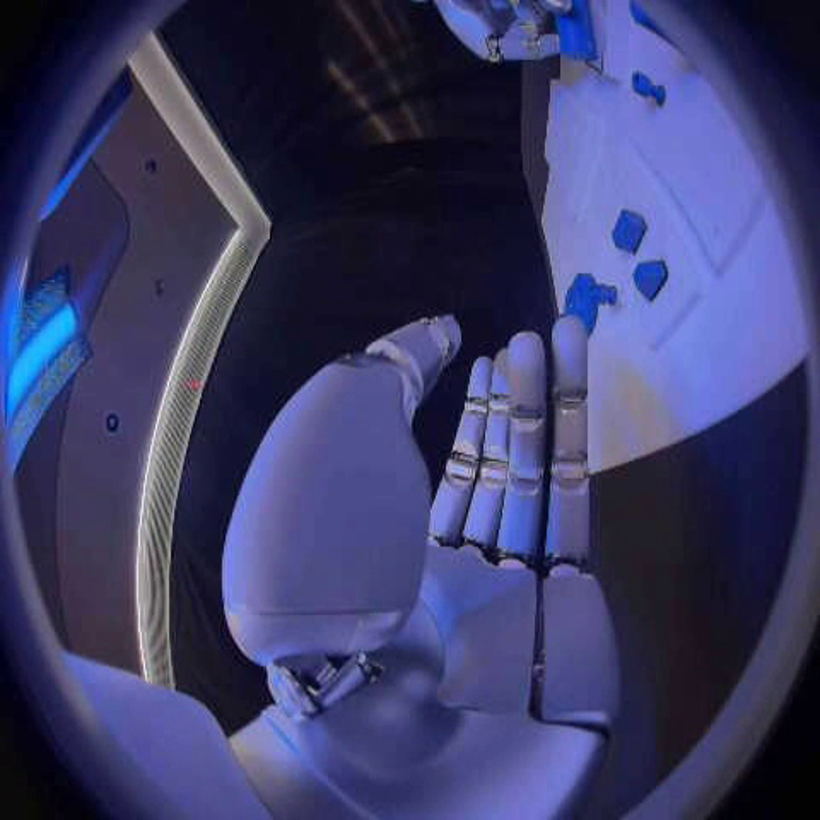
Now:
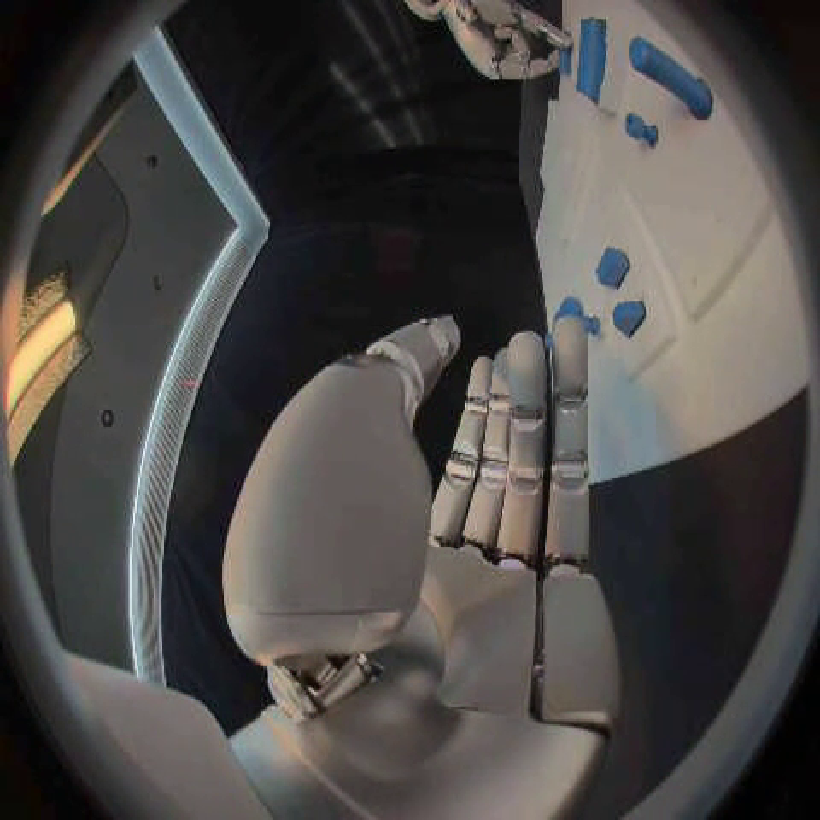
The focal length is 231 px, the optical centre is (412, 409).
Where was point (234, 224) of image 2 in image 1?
[235, 225]
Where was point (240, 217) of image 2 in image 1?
[240, 218]
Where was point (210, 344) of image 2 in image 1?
[213, 346]
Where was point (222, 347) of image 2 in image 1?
[225, 349]
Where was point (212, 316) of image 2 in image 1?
[214, 318]
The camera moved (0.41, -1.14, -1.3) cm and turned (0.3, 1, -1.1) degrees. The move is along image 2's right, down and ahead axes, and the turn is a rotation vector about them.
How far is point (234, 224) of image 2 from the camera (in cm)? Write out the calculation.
Match in image 1: (235, 225)
Lens distortion: too large to triangulate
Depth by eye ≈ 131.7 cm
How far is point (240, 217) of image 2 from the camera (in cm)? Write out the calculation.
Match in image 1: (240, 218)
Lens distortion: too large to triangulate
Depth by eye ≈ 134.1 cm
